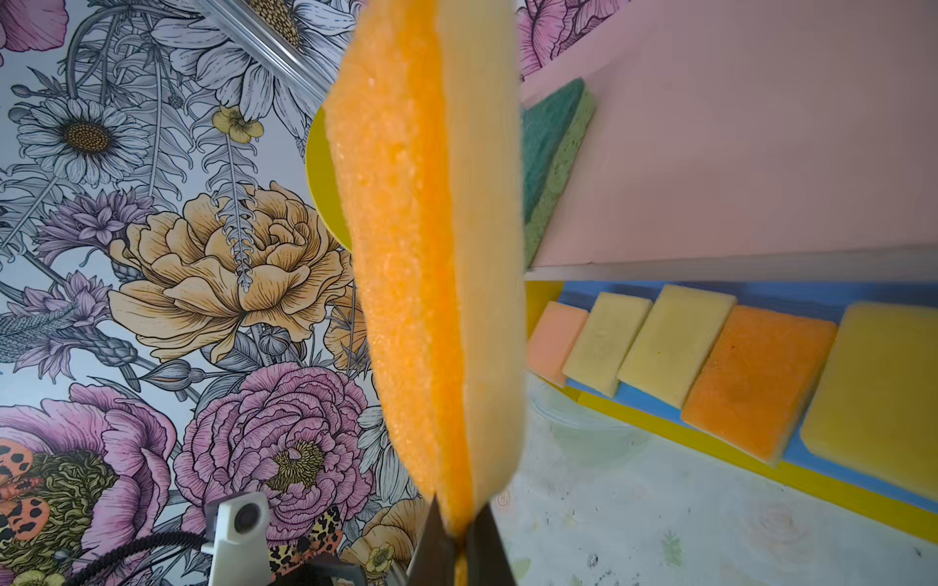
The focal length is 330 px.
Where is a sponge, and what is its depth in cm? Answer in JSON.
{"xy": [750, 393], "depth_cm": 27.6}
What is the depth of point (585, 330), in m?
0.43
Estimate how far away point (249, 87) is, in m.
0.57
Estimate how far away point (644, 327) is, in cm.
37.2
